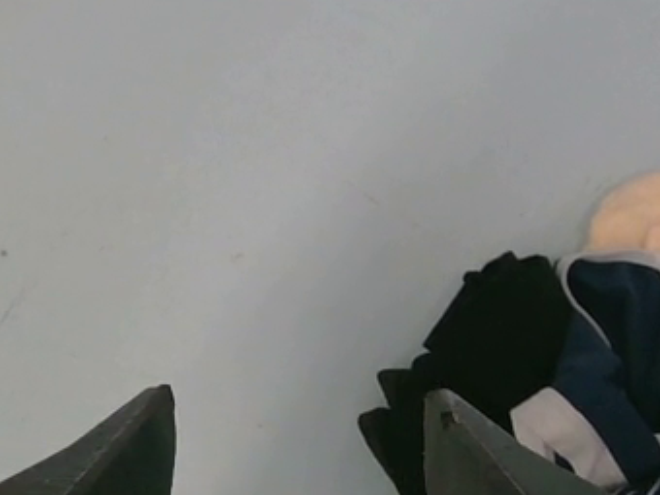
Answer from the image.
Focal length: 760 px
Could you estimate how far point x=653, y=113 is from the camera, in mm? approx. 420 millimetres
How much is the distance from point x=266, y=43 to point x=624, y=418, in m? approx. 0.293 metres
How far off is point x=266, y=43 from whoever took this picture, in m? approx. 0.456 metres
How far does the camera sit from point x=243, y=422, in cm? approx. 37.6 centimetres
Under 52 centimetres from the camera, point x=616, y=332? yes
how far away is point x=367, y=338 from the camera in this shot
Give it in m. approx. 0.387 metres
